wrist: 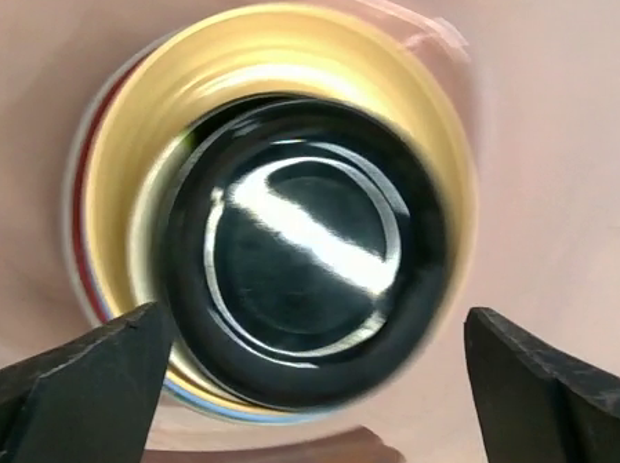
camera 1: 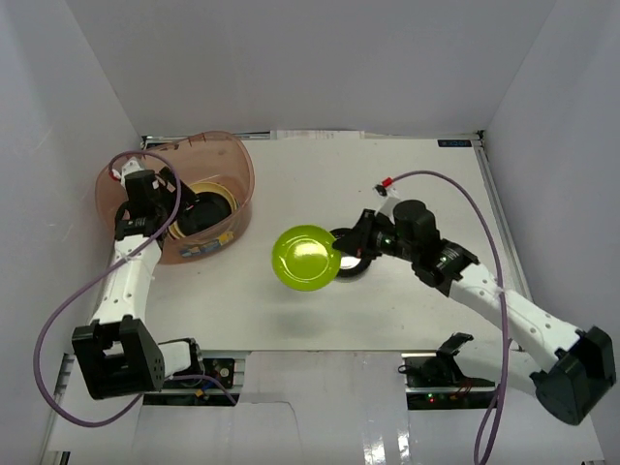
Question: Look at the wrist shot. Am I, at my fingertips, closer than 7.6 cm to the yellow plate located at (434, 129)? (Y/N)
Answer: N

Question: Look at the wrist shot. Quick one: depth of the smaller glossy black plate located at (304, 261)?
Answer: That's 25.4 cm.

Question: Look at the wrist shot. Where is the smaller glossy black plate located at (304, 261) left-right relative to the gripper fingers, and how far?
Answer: 0.9 cm left, roughly.

